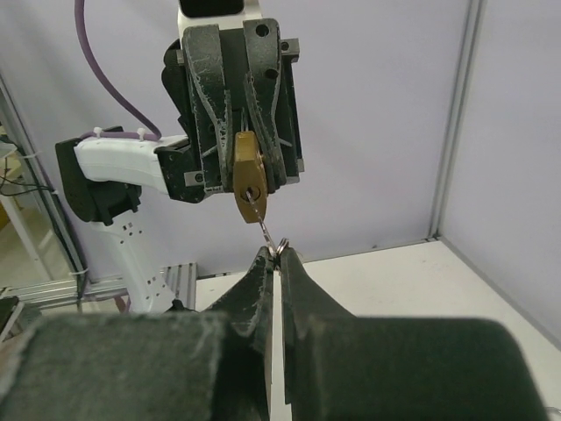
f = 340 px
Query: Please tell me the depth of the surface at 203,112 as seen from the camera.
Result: Roughly 20.8 centimetres.
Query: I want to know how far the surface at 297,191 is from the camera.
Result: Roughly 91.8 centimetres.
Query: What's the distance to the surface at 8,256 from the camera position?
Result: Roughly 241.1 centimetres.
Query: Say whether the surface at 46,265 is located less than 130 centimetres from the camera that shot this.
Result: Nope.
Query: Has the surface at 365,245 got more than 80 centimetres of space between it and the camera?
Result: Yep.
